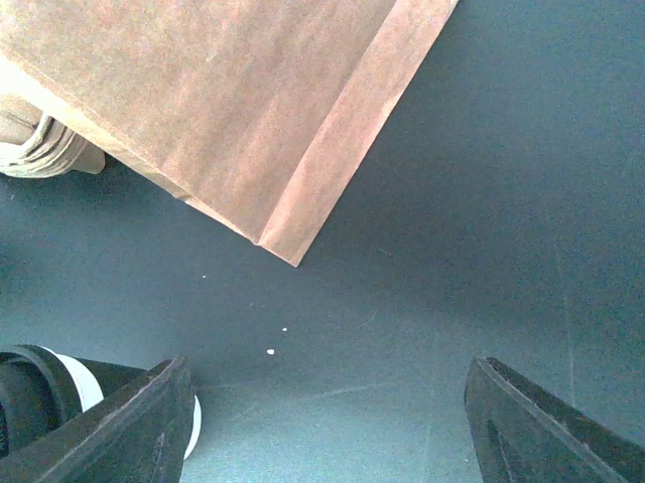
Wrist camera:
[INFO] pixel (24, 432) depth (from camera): 15.5 cm
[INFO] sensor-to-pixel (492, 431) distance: 9.0 cm
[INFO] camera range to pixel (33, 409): 16.1 cm
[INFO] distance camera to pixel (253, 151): 18.4 cm
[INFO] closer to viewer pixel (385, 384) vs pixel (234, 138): Pixel (234, 138)
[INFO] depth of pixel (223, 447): 25.3 cm
